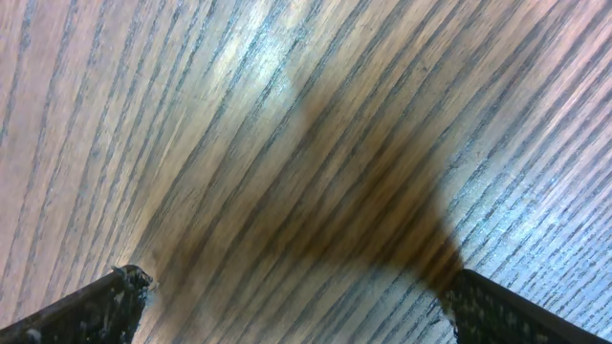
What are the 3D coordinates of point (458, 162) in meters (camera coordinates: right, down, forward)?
(0.044, -0.002, 0.088)

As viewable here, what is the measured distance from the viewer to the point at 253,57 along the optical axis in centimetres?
8.7

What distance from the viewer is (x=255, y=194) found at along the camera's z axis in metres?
0.097

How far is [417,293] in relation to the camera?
9.9 cm

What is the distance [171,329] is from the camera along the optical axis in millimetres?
113

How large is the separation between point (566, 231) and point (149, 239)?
0.425ft

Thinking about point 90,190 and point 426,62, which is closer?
point 426,62

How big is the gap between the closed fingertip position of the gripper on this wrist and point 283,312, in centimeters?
1.9

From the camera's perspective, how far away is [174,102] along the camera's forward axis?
0.304 ft

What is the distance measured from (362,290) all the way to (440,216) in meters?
0.034

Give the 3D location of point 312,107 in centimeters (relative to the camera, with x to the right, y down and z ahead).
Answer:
(0.3, -1.8, 8.9)

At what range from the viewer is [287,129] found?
3.58 inches

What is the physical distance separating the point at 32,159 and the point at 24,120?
0.041ft

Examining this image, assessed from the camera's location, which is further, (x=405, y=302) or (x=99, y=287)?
(x=405, y=302)

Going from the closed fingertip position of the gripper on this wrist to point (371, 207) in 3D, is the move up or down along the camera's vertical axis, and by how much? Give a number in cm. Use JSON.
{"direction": "up", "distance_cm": 2.4}

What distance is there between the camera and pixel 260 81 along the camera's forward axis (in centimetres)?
8.9

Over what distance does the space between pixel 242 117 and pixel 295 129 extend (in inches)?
0.63

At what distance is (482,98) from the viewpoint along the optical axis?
0.083 m

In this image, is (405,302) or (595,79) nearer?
(595,79)

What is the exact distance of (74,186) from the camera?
103 millimetres

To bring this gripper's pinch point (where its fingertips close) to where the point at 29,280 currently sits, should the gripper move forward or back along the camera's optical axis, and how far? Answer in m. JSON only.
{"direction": "forward", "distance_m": 0.020}

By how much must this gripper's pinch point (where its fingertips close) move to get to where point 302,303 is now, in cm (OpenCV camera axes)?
(0.0, 1.0, 0.9)

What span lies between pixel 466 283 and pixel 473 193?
26 mm

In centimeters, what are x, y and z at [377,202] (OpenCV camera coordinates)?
(2.2, 0.9, 9.3)

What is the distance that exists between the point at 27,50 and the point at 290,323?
12.1cm
